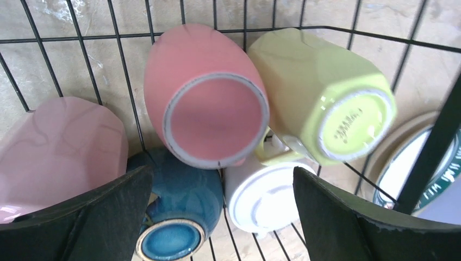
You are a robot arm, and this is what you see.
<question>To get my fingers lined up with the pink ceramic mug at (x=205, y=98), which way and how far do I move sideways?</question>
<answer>0.7cm to the left.</answer>
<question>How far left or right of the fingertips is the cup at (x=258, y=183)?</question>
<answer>3.2cm to the right.</answer>
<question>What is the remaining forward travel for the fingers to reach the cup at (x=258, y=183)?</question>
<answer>Approximately 3.6cm.</answer>
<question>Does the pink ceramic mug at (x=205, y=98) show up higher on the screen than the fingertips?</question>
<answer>Yes.</answer>
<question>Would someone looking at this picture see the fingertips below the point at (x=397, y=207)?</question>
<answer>No.</answer>
